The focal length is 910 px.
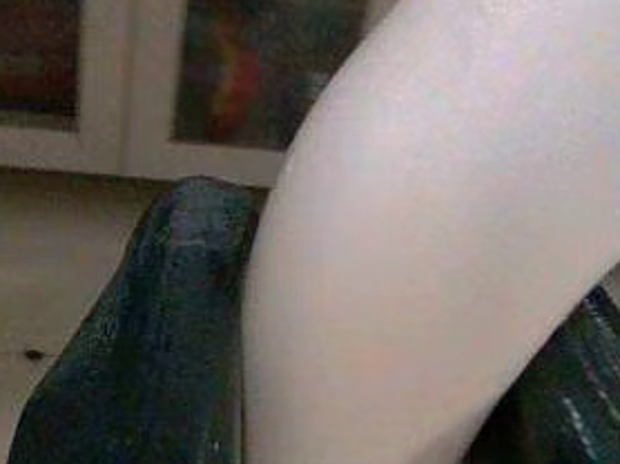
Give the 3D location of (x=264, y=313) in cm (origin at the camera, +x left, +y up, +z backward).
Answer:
(0.3, -0.6, -6.7)

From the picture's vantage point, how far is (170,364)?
0.062 m

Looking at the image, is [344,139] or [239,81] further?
[239,81]

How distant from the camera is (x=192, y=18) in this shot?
3.391 ft

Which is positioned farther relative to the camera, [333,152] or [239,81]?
[239,81]

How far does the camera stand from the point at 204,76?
3.529ft

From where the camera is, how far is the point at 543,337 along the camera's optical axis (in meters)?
0.065

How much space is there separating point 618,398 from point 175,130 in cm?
107.8

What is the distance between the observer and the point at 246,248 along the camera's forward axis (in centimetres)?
7.4

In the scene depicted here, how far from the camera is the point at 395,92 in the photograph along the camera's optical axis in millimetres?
60

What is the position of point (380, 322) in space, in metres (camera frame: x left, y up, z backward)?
(-0.005, -0.006, -0.062)

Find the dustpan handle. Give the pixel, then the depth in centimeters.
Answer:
(547, 97), 5.7 centimeters

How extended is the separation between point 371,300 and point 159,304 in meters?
0.016

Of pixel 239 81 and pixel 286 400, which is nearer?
pixel 286 400

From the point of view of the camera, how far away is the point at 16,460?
2.44 inches

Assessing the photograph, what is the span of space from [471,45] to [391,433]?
2.8 cm

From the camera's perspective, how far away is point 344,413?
0.066 metres
